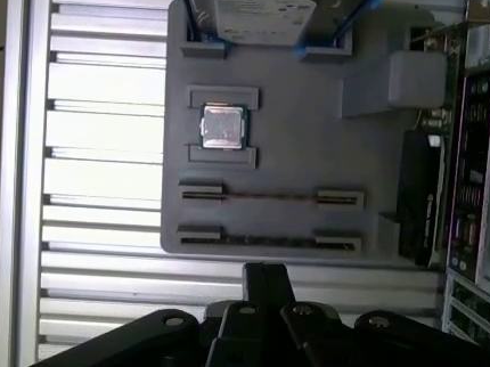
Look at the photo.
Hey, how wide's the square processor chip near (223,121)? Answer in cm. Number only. 3.6
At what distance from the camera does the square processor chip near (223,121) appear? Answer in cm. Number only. 35.2
